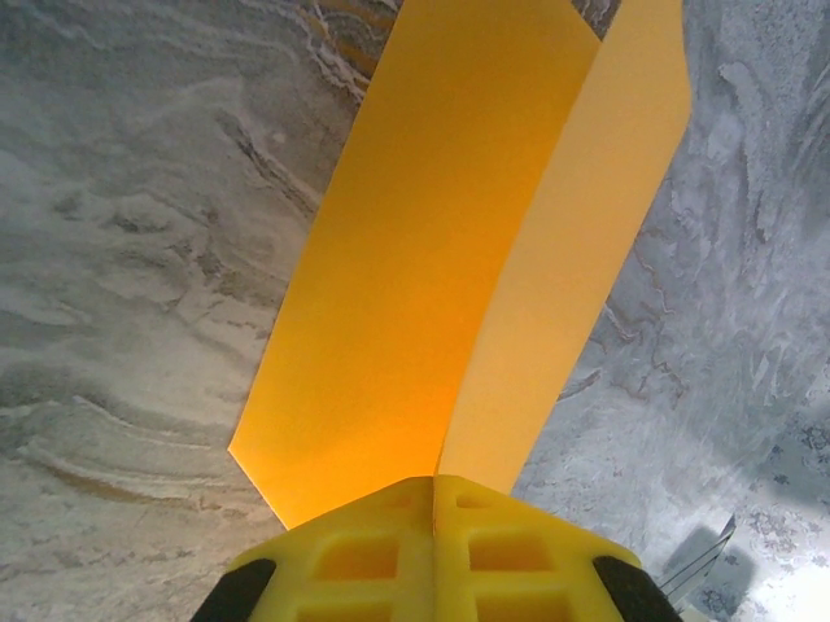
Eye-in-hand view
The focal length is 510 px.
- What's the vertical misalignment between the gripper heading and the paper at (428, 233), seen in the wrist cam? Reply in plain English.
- 4.6 cm up relative to the gripper axis.
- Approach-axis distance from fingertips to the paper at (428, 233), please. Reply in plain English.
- That'd be 1.6 cm.
